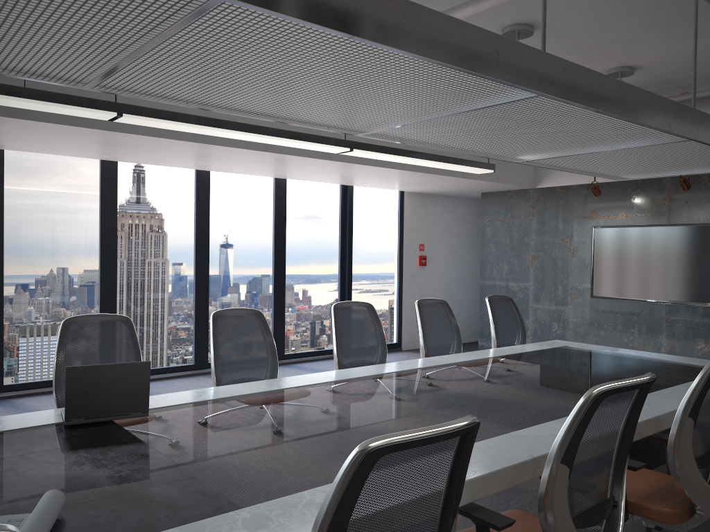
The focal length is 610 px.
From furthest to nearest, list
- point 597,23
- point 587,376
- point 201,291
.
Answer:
point 201,291
point 597,23
point 587,376

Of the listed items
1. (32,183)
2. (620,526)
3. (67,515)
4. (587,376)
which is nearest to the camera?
(67,515)

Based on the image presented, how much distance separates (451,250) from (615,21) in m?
6.10

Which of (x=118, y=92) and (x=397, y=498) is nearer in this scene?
(x=397, y=498)

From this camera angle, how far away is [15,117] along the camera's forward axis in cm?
467

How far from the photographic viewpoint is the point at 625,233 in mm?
7773

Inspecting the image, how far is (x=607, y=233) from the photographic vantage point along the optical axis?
26.1 ft

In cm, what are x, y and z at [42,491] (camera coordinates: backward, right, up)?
(-204, -104, -75)

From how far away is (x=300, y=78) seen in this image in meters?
2.69

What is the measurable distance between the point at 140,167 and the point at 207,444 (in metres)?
5.41

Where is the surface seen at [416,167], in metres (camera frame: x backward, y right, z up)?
(-7.39, 0.74, 1.18)

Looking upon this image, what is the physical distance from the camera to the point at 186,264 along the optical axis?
764 cm

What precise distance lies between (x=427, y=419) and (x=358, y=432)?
41 centimetres

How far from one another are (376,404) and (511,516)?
948mm

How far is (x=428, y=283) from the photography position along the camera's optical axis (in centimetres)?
1024

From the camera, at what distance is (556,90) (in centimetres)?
288

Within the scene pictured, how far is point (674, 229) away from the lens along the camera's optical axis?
7.30 m

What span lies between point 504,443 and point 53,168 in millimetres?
5892

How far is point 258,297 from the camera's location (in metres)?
8.29

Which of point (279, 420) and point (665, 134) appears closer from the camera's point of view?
point (279, 420)

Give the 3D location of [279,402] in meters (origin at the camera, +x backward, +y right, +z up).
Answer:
(-3.30, -0.41, -0.73)

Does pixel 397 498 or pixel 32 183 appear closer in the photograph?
pixel 397 498

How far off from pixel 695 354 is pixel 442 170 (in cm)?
370
